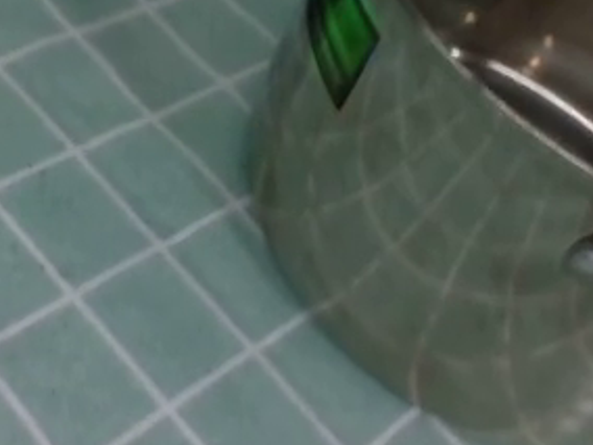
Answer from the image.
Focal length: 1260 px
From this vantage point, how far off is the point at (226, 212)? Give it in millimetres. No need to be exact. Leave out the unit.
459
Determine whether the point at (113, 427) or the point at (218, 76) is closer to the camera.
point at (113, 427)
Can you tell how far the point at (577, 130) is from the camera? Give it in millimetres. No need to be exact. Leave out the unit.
559
Depth reading at the point at (15, 404)? Give it in millimetres. No need to be exact. Leave out the unit.
380
At what distance from the camera does the point at (345, 326) appear? Give it in millimetres. No need to be exact. Leave out the unit.
434
distance camera the point at (381, 406)
Give it in millimetres. No need to be exact. Leave out the unit.
433
Can you measure the point at (345, 326) to the point at (226, 212)? Give it in millimetres. No need to be exact. Leave out the unit.
62
